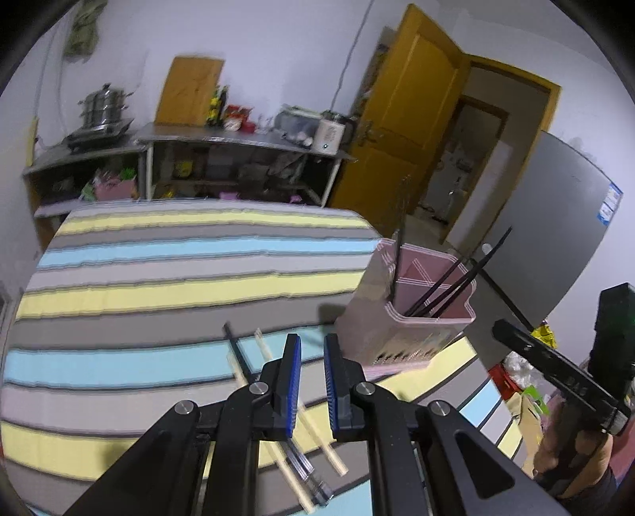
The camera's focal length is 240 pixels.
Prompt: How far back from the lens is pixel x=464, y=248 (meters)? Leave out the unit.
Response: 2.61

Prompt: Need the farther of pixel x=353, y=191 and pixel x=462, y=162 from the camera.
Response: pixel x=462, y=162

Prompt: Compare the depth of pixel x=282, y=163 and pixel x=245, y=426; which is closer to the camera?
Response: pixel x=245, y=426

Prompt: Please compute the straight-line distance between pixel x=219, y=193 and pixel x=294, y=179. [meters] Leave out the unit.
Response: 0.52

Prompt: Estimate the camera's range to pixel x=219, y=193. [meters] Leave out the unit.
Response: 1.38

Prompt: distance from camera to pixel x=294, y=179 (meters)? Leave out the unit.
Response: 1.57

